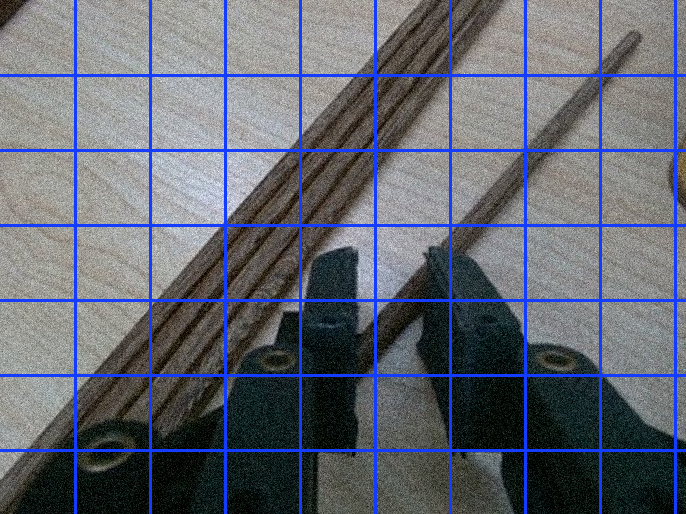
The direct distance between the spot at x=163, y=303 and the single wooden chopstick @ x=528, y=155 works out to 104 mm.
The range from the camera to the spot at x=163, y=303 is 116 mm.
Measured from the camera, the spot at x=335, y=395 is 73 mm away.
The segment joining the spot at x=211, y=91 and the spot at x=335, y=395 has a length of 110 mm.
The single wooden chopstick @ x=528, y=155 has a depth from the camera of 127 mm.
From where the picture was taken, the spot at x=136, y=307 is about 121 mm away.
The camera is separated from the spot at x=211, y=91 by 145 mm.
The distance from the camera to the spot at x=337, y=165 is 126 mm.
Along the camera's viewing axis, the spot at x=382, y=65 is 140 mm out.
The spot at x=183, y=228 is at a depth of 128 mm.
